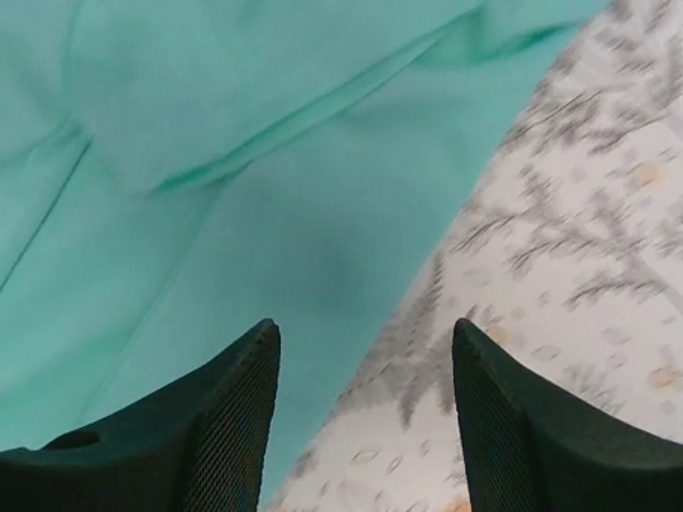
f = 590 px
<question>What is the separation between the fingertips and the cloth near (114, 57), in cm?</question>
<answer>16.6cm.</answer>
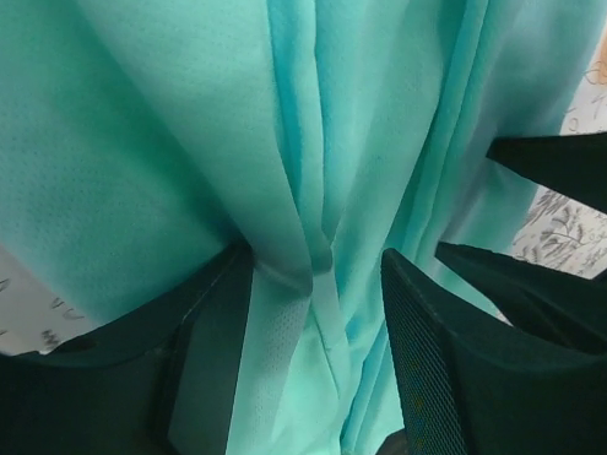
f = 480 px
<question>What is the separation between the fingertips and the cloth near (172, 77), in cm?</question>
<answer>7.4cm.</answer>
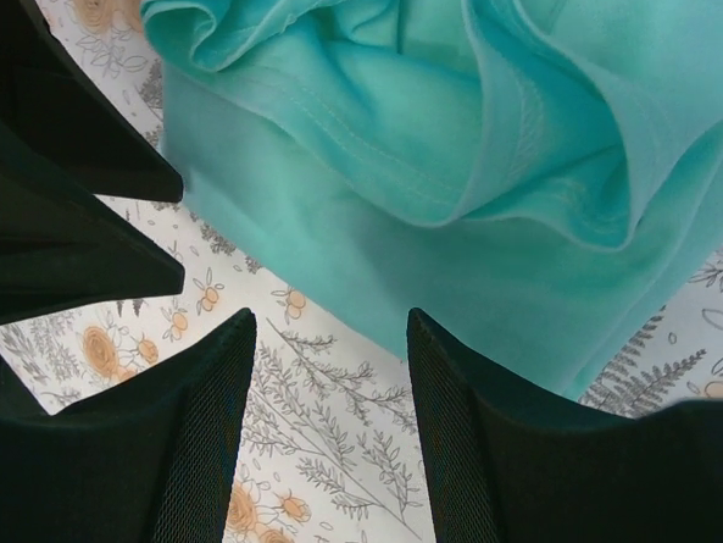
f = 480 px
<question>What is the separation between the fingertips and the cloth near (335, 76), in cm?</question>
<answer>8.6cm.</answer>
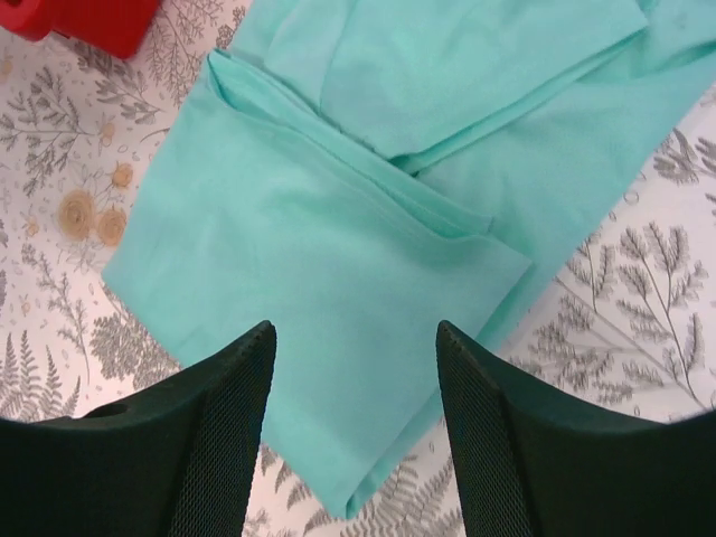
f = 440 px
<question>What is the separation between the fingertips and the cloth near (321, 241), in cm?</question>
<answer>10.3cm.</answer>
